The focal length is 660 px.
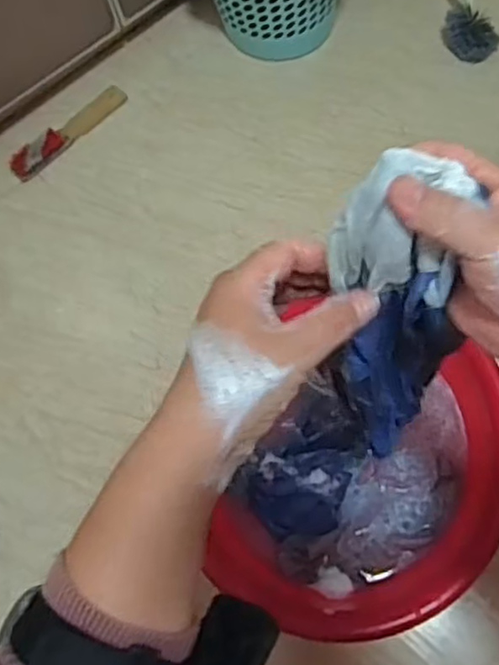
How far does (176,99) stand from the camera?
104.0cm

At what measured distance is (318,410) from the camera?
32.27 inches

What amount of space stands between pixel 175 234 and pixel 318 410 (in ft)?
1.103

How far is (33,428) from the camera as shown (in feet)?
2.978

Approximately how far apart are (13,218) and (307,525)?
60.4cm

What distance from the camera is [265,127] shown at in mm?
1006

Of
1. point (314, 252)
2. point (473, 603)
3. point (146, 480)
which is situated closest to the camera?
point (146, 480)

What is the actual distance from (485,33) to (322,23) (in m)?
0.261

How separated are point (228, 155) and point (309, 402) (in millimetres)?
409

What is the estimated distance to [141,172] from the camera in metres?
1.009

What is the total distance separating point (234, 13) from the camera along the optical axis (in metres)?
0.949

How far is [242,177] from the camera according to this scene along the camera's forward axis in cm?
98.3

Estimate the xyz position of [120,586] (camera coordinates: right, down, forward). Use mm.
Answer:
(-52, 101, 312)

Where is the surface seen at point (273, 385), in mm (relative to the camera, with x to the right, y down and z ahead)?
(13, 23, 331)

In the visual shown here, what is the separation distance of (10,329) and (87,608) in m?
0.698

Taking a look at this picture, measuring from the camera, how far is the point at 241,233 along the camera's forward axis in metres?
0.949

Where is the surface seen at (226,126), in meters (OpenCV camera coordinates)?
(-0.037, -0.326, 1.015)

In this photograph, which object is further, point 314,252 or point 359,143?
point 359,143

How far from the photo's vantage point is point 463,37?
3.103ft

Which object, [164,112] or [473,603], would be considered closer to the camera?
[473,603]

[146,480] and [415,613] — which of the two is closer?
[146,480]

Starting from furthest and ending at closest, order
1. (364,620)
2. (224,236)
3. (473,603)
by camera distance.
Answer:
(224,236) → (473,603) → (364,620)

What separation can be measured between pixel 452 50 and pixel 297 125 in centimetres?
27.8
